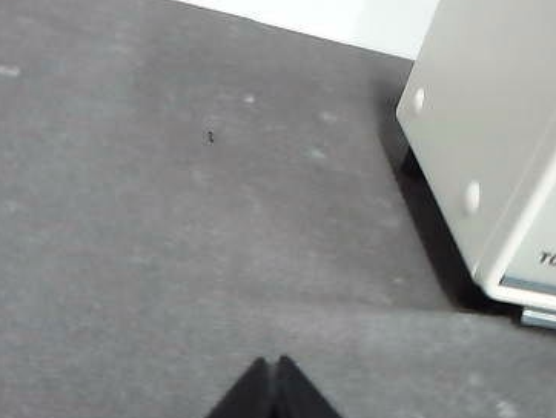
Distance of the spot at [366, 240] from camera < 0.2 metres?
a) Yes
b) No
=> b)
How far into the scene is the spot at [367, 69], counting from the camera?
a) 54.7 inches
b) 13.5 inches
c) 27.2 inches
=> c)
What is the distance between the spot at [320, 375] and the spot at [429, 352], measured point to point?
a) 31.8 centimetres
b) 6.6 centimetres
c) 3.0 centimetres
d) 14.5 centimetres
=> b)
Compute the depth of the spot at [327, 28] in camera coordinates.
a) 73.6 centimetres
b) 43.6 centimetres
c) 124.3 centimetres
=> a)
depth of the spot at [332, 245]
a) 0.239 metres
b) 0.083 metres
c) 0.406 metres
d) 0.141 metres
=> c)
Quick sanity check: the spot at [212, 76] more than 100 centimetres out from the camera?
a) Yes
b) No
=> b)
